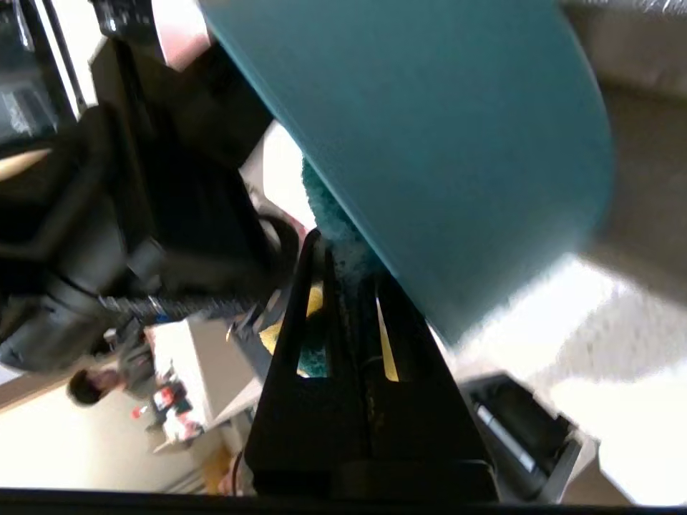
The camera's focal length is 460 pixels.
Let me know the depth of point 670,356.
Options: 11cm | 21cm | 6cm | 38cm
21cm
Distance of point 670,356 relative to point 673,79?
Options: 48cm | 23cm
23cm
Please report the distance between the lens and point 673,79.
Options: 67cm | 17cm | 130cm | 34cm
34cm
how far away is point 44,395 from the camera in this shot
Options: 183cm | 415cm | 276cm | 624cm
276cm
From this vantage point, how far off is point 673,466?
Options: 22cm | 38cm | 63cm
22cm
